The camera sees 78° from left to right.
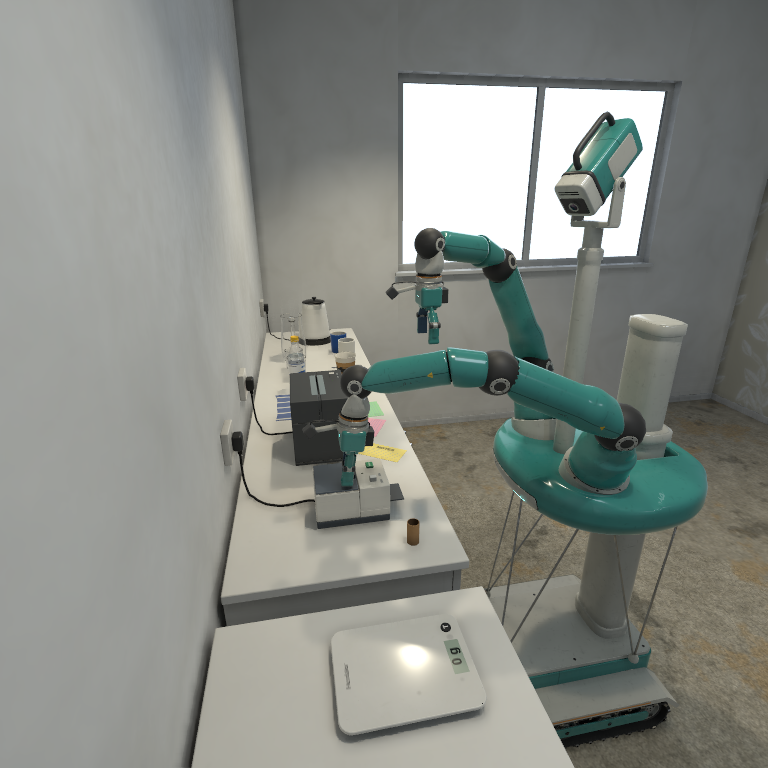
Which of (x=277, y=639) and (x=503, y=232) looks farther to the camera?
(x=503, y=232)

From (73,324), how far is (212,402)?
62.7 centimetres

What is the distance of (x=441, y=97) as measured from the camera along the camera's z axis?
9.080ft

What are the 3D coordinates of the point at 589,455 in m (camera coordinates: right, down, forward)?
(0.476, 0.166, 1.090)

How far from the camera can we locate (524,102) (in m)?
2.862

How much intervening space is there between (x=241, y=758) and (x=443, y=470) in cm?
228.3

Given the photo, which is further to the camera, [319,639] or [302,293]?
[302,293]

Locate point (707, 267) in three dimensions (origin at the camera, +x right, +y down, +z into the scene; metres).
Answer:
(2.342, -0.843, 3.410)

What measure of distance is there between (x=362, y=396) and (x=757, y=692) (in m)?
1.715

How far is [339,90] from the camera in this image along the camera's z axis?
101.93 inches

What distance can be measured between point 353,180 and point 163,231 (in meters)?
2.239

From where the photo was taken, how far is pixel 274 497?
3.937 ft

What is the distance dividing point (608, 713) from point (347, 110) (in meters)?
2.911

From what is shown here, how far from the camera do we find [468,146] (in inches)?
113.82

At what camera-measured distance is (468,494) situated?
2615mm

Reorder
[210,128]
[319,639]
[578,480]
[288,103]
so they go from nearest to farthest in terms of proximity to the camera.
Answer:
[319,639] < [578,480] < [210,128] < [288,103]

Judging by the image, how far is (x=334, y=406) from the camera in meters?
1.291

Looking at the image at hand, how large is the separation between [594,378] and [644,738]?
254.6 centimetres

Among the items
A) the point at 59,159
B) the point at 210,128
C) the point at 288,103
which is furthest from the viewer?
the point at 288,103

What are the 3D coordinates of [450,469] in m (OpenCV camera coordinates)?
(0.404, 0.519, 2.861)

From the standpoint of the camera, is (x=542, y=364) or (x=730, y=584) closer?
(x=542, y=364)

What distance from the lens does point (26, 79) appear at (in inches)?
14.76

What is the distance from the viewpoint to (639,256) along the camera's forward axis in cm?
333.9
